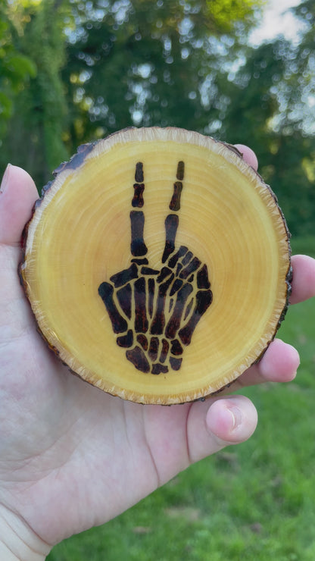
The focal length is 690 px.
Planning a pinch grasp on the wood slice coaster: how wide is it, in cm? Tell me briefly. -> Around 9.7 cm across.
